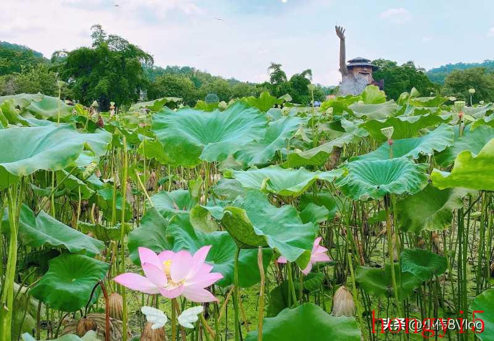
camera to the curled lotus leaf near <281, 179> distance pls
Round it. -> 8 ft
